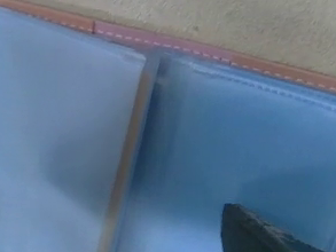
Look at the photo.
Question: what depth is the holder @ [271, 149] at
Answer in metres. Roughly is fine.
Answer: That's 0.15 metres.

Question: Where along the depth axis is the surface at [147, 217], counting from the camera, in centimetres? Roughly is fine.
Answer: Close to 17 centimetres.

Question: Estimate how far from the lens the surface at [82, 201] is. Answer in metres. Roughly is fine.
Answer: It's about 0.17 metres away.

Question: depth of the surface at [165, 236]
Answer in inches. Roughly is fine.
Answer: The surface at [165, 236] sits about 7 inches away.

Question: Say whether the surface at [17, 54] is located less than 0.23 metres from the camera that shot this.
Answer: Yep

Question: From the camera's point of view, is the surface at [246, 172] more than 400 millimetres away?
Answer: Nope

